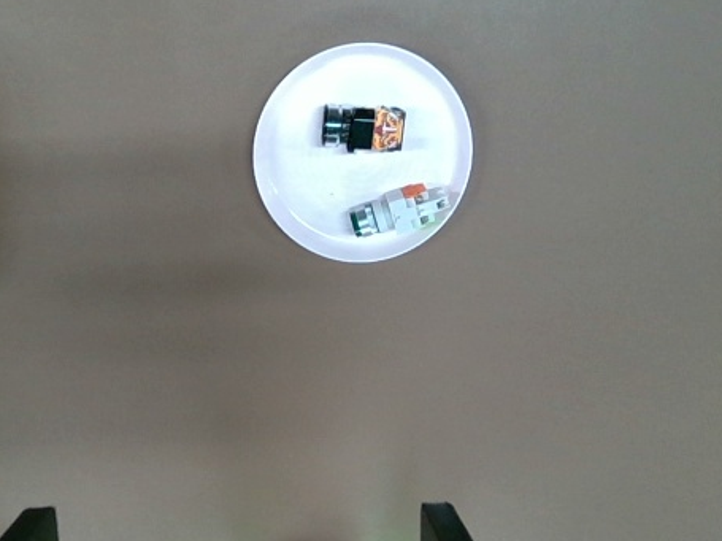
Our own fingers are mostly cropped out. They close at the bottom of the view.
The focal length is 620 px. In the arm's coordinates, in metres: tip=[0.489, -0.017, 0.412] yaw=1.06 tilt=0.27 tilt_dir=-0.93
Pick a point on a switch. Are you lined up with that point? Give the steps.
Switch: pixel (364, 126)
Where the gripper would land: (313, 196)
Error right in the image ≈ 0.042 m
Error up in the image ≈ 0.064 m
Image right, in the arm's axes = (cos(yaw), sin(yaw)) = (cos(1.06), sin(1.06)) = (0.489, 0.872)
Image up, in the arm's axes = (-sin(yaw), cos(yaw)) = (-0.872, 0.489)
Move = error right × image right + error up × image up = 0.042 × (0.489, 0.872) + 0.064 × (-0.872, 0.489) = (-0.035, 0.068) m
New position = tip + move = (0.489, -0.017) + (-0.035, 0.068) = (0.454, 0.051) m
Length of the move = √((-0.035)² + 0.068²) = 0.076 m
Lined up (within 0.02 m)? 0.076 ≥ 0.02, so no
